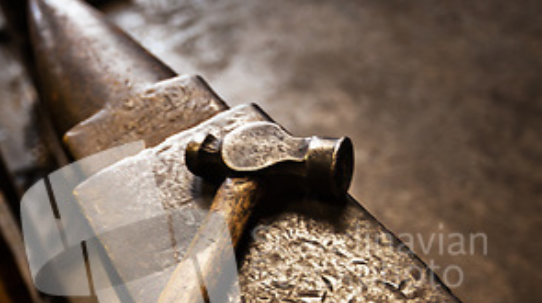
**Question:** For my lab report, what is the width of the hammer head (cm)?
**Answer:** Just about 3.4 centimetres.

**Question:** What is the true length of the hammer head, not its size in pixels (cm)?
**Answer:** Maybe 11.3 centimetres.

**Question:** Depth estimate for the hammer head, please. Give it in cm.
**Answer:** About 65.8 centimetres from the camera.

